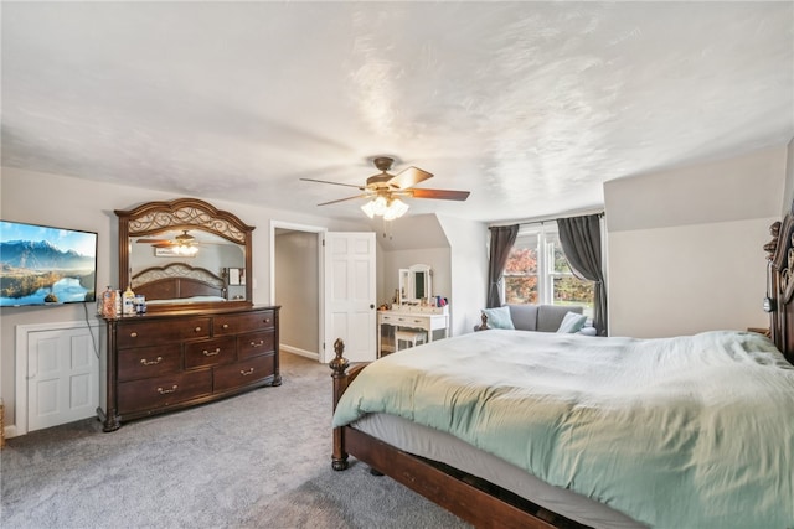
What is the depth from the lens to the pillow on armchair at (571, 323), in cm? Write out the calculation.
Edge pixels: (557, 332), (586, 316)
Actual size across the view ~ 43.4 cm
Size in the image = sqrt((586 - 557)**2 + (332 - 316)**2) = 33 px
Focal length ~ 350 px
Depth = focal length * actual size / size in the image = 350 * 43.4 / 33 = 460.3 cm
